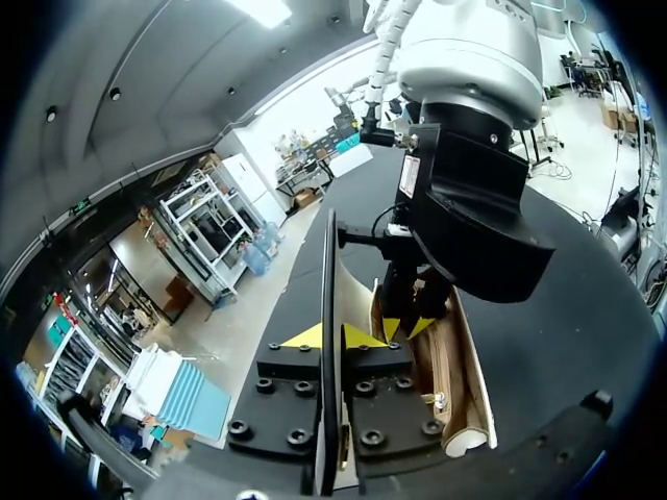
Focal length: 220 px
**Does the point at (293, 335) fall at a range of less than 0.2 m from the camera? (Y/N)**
N.

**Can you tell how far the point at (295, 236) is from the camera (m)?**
3.68 m.

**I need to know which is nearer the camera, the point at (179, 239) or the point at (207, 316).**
The point at (179, 239).

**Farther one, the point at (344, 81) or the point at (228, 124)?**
The point at (228, 124).

